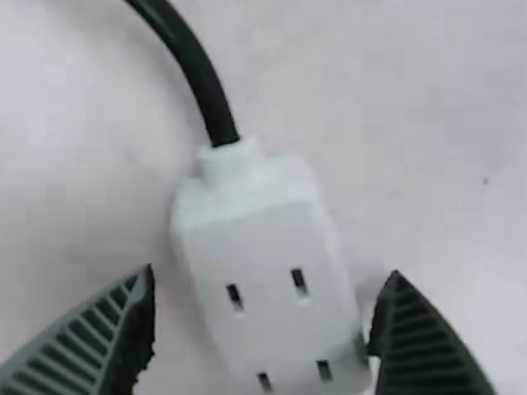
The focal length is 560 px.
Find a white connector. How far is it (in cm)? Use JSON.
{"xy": [252, 232], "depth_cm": 10.9}
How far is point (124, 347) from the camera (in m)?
0.10
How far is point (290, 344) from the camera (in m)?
0.12
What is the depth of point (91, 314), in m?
0.11
